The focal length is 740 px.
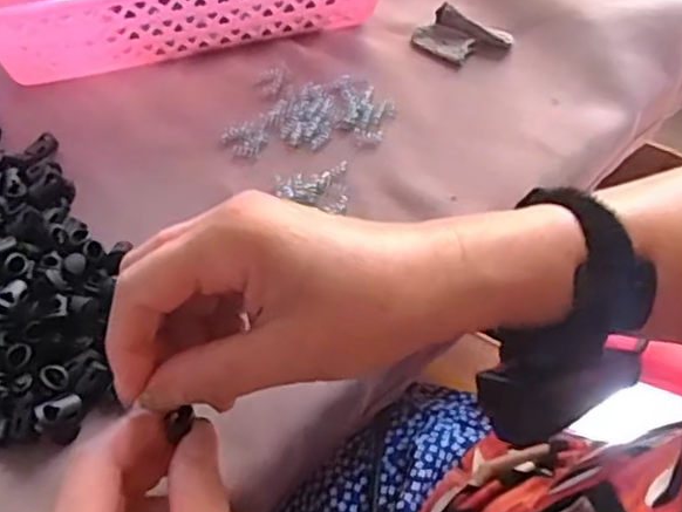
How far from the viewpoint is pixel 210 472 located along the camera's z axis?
269 millimetres

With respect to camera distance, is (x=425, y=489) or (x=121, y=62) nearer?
(x=425, y=489)

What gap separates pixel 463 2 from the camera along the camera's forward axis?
1.802ft

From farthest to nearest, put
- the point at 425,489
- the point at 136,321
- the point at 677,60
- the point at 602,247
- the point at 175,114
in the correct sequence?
the point at 677,60 > the point at 175,114 > the point at 425,489 > the point at 602,247 > the point at 136,321

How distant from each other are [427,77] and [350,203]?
12.8 centimetres

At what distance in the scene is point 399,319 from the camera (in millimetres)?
256

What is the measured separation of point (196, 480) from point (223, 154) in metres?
0.224

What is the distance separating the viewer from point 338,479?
16.96 inches

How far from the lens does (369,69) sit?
496 millimetres

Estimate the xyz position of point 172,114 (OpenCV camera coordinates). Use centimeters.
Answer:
(-10.7, -9.0, 45.8)

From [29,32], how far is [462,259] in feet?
1.011

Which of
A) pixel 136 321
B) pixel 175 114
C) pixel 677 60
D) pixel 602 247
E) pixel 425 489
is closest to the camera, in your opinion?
pixel 136 321

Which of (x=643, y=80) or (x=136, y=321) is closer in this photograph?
(x=136, y=321)

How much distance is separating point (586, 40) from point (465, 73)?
84 millimetres

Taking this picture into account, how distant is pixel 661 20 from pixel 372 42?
197 millimetres

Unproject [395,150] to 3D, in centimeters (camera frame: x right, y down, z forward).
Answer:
(3.3, -6.5, 45.0)

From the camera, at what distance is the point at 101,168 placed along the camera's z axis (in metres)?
0.426

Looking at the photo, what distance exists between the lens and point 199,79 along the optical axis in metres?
0.484

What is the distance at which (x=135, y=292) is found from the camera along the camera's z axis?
0.820ft

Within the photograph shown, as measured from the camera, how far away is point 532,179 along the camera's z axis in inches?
17.31

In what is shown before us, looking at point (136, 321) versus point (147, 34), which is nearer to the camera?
point (136, 321)

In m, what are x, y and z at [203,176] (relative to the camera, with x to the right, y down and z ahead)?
(-0.080, -0.046, 0.421)

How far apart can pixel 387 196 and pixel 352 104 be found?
7.8 centimetres
